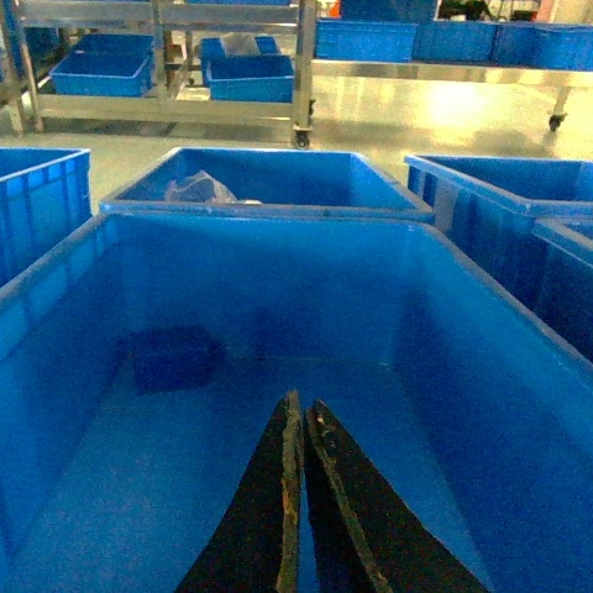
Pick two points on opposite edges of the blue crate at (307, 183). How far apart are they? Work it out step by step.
Real size: about 34.0 cm
Edges: (137, 179), (403, 186)
Apparent size = sqrt((403 - 137)^2 + (186 - 179)^2) = 266 px
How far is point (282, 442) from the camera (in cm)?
8.3
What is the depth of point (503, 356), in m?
0.298
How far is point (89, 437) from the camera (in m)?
0.413
